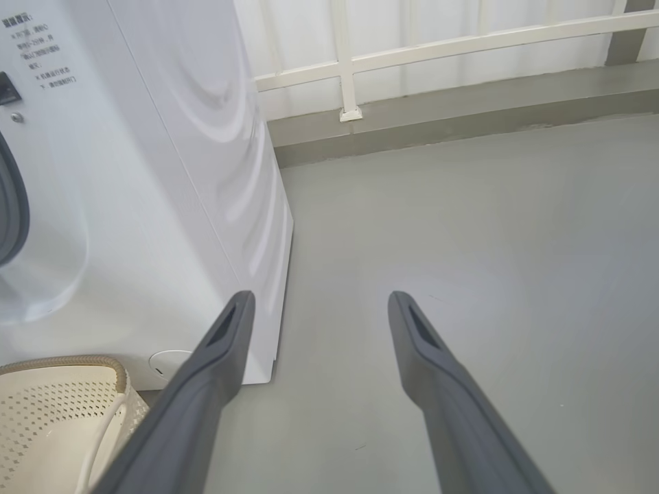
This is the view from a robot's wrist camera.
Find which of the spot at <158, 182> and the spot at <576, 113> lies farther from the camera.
The spot at <576, 113>.

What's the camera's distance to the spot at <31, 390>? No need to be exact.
Roughly 46 cm.

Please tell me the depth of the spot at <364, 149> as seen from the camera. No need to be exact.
Roughly 103 cm.

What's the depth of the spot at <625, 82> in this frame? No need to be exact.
Roughly 95 cm.

